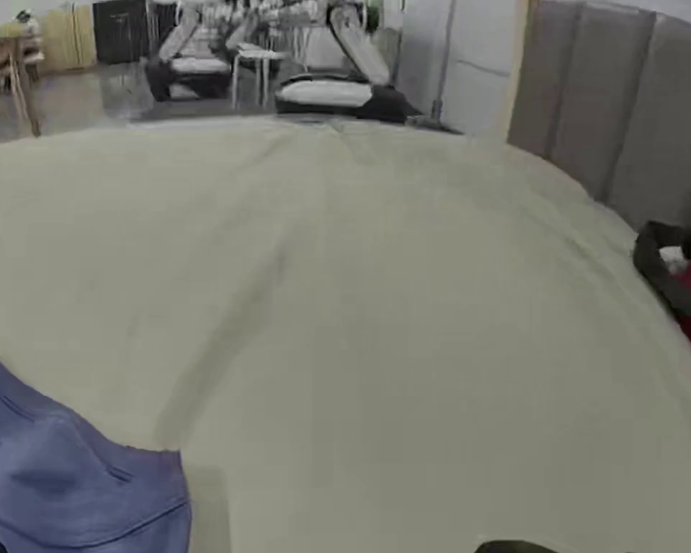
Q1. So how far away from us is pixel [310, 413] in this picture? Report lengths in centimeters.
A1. Depth: 19.1 cm.

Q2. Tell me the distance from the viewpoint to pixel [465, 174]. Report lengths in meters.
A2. About 0.574 m from the camera.

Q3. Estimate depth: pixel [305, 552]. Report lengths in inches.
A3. 5.2 in, roughly.

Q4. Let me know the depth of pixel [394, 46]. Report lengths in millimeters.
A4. 3443 mm.

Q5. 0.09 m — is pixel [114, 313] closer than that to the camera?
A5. No.

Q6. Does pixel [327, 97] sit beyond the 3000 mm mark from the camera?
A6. No.

